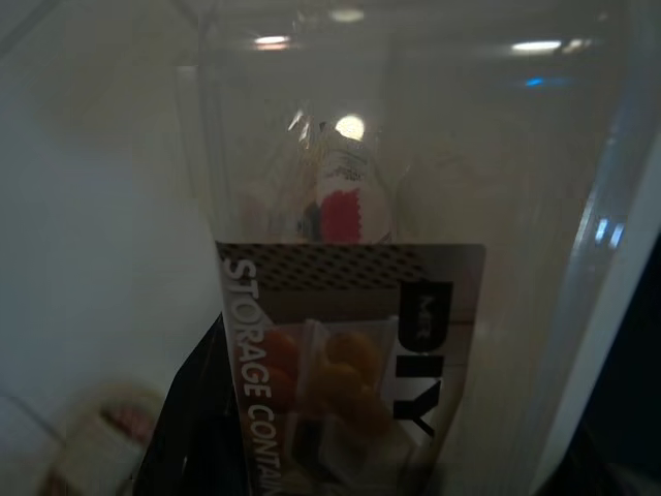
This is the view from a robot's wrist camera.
- Compute the depth of the point at (401, 268) in camera coordinates. Report lengths in millimetres.
- 61 mm
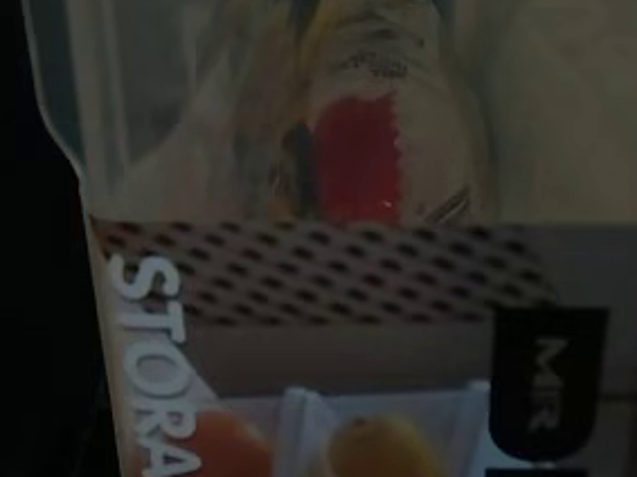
- Compute the depth of the point at (178, 473) in camera coordinates. Report lengths in millimetres.
- 65 mm
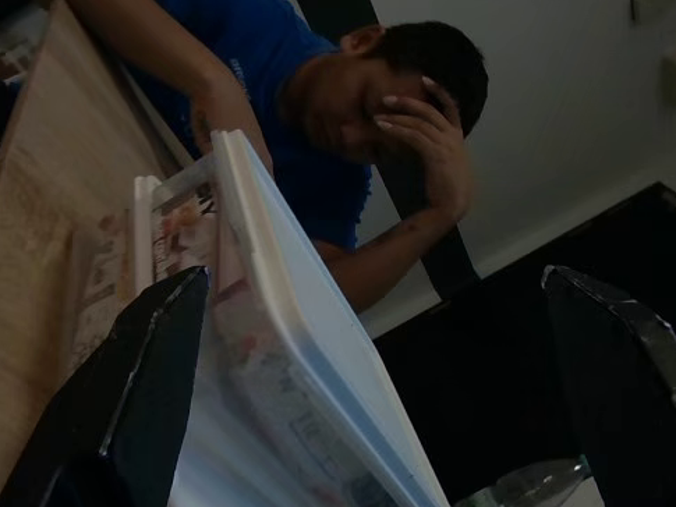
- Compute the depth of the containers seen at (271, 385) in camera coordinates. Report lengths in millimetres.
- 206 mm
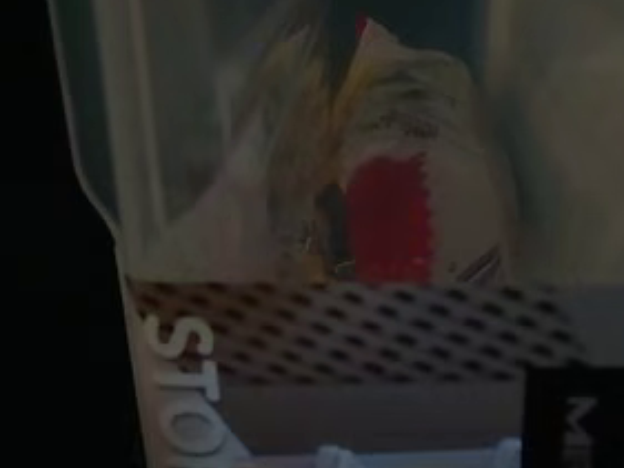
- Compute the depth of the point at (189, 364) in camera coordinates. Report lengths in millimetres.
- 64 mm
